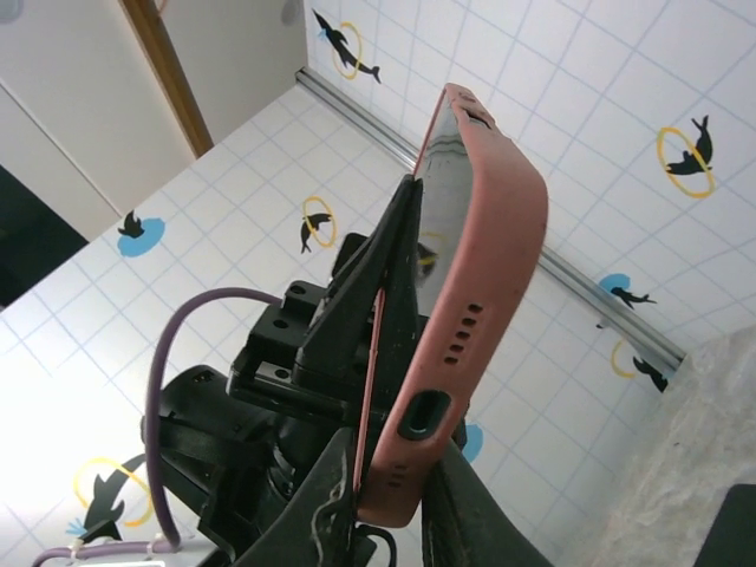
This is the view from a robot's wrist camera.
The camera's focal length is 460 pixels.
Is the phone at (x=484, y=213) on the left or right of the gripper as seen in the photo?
right
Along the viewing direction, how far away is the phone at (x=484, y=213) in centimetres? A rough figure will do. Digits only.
6
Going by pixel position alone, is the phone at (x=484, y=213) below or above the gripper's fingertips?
above
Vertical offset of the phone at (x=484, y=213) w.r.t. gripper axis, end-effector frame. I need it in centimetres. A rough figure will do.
up by 5
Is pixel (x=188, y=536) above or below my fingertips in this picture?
below
